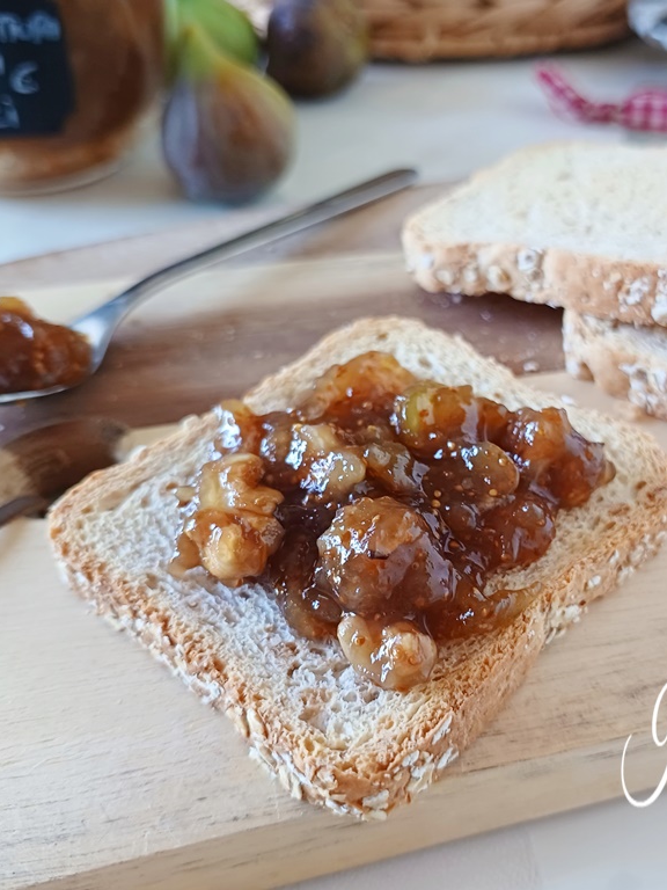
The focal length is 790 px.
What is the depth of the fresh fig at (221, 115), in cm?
32.2
